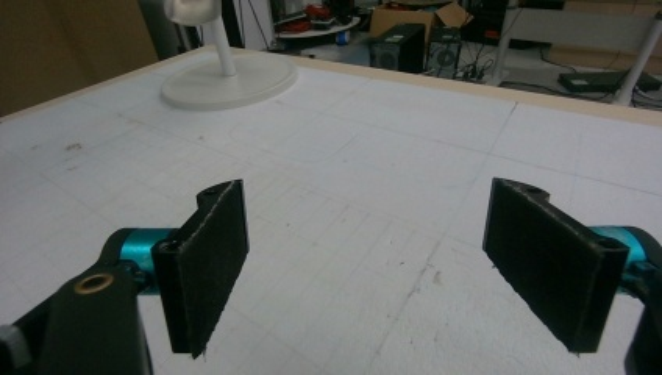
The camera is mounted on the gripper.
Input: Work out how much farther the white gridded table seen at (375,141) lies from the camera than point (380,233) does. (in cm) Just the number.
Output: 10.6
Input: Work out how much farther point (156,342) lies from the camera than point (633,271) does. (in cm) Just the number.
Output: 13.2
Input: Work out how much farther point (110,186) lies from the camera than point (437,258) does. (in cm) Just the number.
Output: 9.9
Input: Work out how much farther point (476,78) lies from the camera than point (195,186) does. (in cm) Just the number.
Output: 169.2
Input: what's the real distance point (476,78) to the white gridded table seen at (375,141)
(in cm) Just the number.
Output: 193.9
